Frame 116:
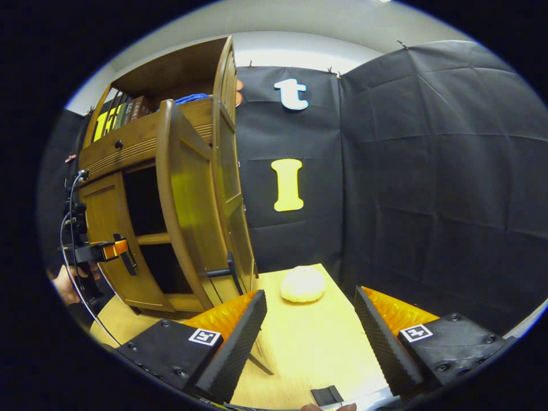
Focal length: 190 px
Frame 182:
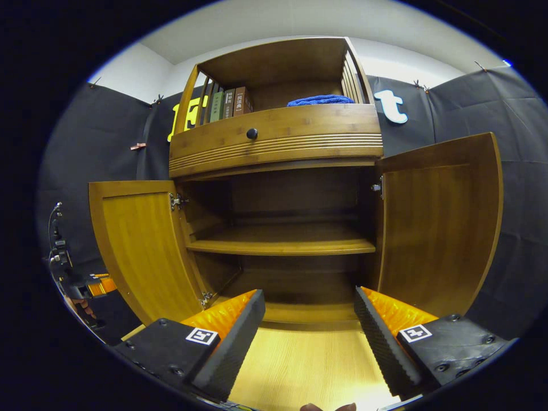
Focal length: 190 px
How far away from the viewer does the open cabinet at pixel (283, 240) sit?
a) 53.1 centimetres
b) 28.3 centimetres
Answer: a
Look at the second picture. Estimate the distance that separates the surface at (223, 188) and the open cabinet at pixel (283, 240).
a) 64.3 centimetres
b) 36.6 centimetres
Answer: b
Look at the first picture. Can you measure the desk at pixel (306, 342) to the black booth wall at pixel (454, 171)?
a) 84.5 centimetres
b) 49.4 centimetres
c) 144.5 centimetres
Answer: a
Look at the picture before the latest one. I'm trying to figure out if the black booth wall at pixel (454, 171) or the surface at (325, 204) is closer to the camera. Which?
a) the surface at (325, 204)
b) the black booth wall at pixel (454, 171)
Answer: b
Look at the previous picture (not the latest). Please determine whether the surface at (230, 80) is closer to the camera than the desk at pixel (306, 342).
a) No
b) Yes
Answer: a
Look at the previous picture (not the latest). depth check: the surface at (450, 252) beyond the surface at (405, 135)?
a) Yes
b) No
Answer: b
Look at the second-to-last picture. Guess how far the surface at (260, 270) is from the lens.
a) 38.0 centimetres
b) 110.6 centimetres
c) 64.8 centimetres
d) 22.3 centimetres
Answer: b
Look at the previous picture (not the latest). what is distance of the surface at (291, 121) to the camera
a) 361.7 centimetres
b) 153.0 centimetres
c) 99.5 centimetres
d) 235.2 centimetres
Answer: c
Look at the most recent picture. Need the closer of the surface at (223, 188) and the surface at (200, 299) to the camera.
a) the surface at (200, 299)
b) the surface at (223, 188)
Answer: a
